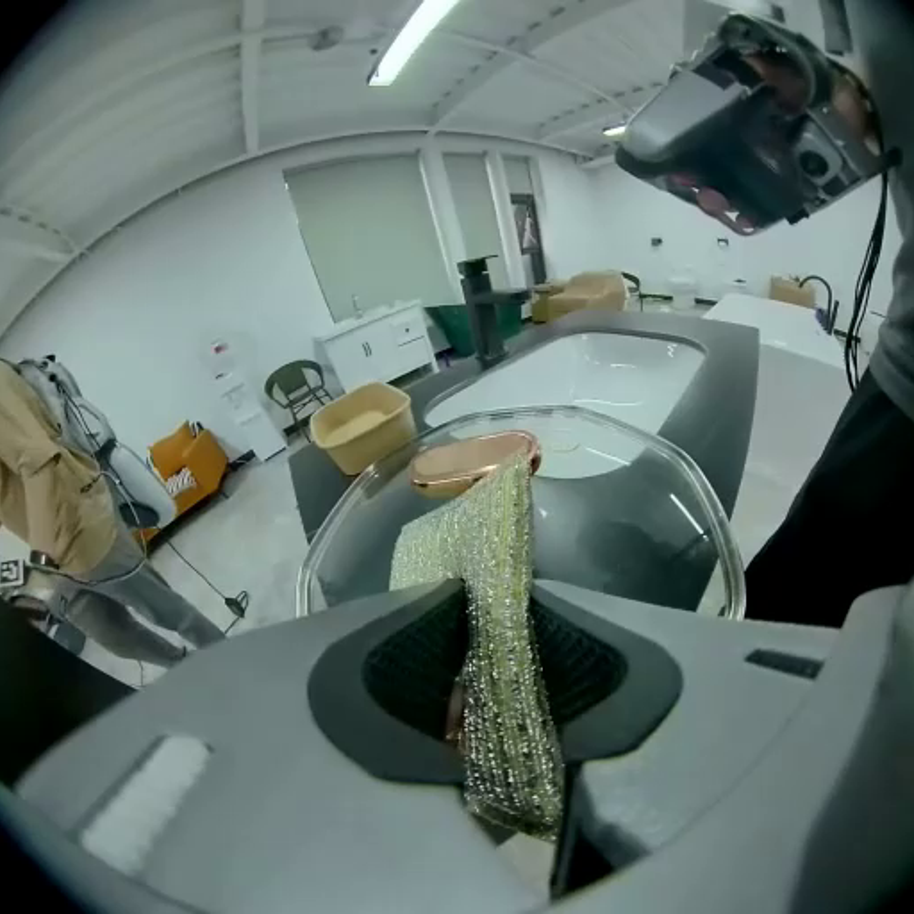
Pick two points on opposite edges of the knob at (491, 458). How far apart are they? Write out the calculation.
True size ≈ 7.2 cm
Opposite edges: (410, 481), (539, 446)
Apparent size = √((539 - 410)² + (481 - 446)²) = 134 px
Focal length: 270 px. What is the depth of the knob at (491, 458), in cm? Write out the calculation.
Depth = focal length · true size / apparent size = 270 · 7.2 / 134 = 14.5 cm
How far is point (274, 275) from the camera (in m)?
1.843
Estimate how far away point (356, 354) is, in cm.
224.8
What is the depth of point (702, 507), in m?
0.159
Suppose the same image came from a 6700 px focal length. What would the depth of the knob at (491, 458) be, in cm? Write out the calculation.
Depth = focal length · true size / apparent size = 6700 · 7.2 / 134 = 360.0 cm
